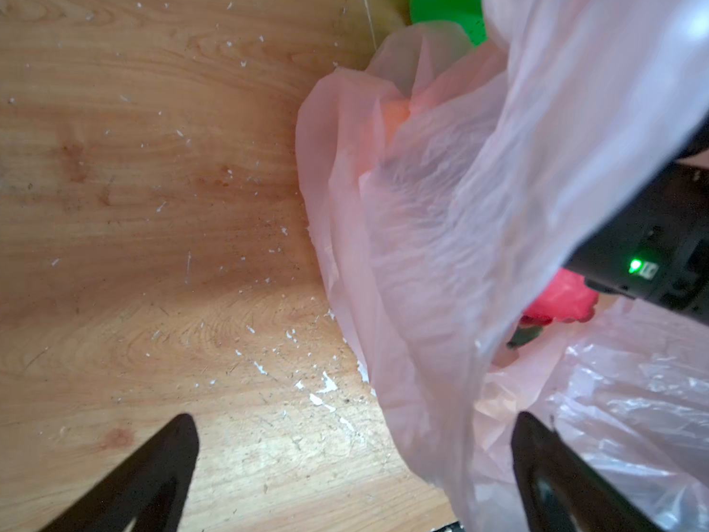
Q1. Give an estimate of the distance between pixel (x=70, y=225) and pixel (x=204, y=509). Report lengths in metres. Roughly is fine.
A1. About 0.19 m

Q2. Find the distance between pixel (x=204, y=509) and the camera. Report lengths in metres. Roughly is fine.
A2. About 0.21 m

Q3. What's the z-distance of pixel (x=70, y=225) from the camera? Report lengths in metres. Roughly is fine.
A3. About 0.20 m

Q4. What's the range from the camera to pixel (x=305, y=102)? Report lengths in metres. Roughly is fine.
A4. About 0.24 m

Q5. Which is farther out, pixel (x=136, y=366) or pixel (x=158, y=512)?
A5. Pixel (x=136, y=366)

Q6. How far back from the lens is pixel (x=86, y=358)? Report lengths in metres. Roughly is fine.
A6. About 0.20 m

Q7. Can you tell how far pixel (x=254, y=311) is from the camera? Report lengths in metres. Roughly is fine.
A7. About 0.24 m

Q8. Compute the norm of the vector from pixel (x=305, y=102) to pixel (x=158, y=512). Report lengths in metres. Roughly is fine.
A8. About 0.24 m

